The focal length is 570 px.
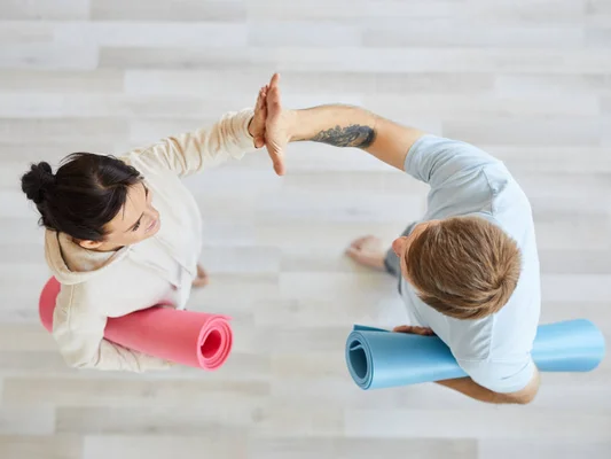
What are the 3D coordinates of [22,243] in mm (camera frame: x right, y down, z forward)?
(-1187, 60, 2360)

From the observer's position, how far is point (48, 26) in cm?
251

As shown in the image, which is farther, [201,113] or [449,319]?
[201,113]

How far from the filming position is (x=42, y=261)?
92.5 inches

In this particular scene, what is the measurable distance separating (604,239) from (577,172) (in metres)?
0.31

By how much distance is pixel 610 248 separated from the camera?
95.3 inches

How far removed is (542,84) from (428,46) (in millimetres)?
532

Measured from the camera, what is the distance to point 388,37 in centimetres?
251

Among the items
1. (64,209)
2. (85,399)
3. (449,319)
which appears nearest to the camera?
(64,209)

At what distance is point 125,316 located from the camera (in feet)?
5.18

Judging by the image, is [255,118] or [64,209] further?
[255,118]

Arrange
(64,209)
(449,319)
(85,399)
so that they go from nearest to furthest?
(64,209)
(449,319)
(85,399)

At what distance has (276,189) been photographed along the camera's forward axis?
2.40m

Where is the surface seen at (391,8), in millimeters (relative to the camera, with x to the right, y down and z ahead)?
(383, -984, 2525)

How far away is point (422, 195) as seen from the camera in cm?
241

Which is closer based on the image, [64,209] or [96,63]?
[64,209]

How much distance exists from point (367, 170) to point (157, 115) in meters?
0.93

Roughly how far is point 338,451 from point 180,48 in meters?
1.83

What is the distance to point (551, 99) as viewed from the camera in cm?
250

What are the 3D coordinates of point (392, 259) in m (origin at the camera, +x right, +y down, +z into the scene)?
(0.34, 0.12, 2.20)

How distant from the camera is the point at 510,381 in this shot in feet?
5.08

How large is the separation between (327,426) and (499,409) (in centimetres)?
70

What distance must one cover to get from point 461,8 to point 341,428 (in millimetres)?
1887
